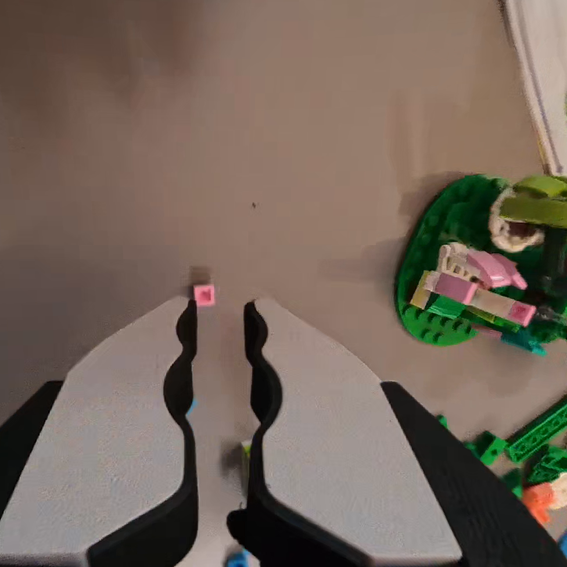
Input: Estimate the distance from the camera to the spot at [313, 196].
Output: 198 mm
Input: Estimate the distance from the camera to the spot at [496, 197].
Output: 221 mm
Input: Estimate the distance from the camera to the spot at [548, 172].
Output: 238 mm
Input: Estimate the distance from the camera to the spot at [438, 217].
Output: 218 mm
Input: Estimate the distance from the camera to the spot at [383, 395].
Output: 93 mm
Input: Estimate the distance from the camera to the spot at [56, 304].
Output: 168 mm
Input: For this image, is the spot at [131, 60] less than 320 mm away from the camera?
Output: yes
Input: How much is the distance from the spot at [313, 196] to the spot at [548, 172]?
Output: 116 mm
